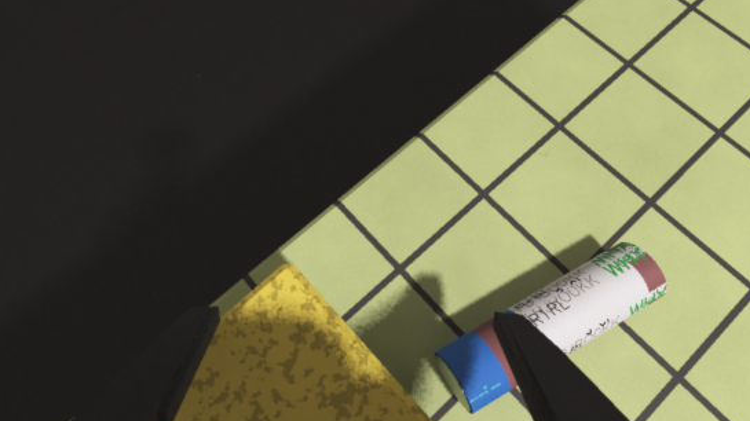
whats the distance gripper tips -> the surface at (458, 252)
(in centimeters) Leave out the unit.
5.4

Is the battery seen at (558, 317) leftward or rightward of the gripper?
right

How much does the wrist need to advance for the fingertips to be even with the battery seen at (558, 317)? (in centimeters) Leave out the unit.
1.4

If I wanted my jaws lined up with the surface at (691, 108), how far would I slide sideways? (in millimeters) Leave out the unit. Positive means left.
-116

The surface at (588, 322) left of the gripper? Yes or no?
no

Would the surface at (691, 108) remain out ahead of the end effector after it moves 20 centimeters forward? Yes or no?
no

